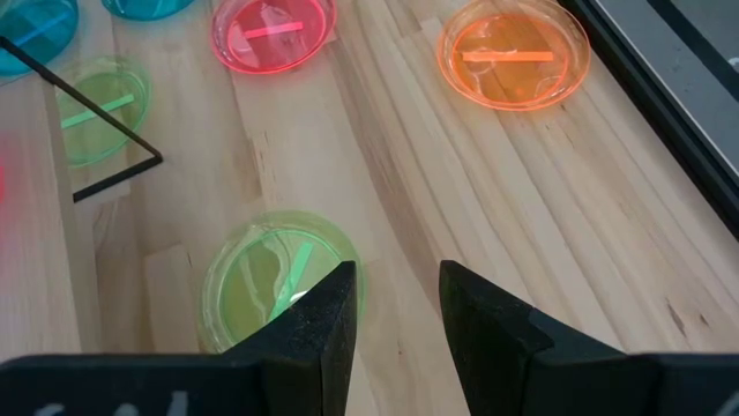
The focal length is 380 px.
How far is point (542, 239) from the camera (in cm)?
34.3
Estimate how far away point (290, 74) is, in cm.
43.8
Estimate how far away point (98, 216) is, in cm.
40.1
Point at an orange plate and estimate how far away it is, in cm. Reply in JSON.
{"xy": [514, 47], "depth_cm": 41.8}
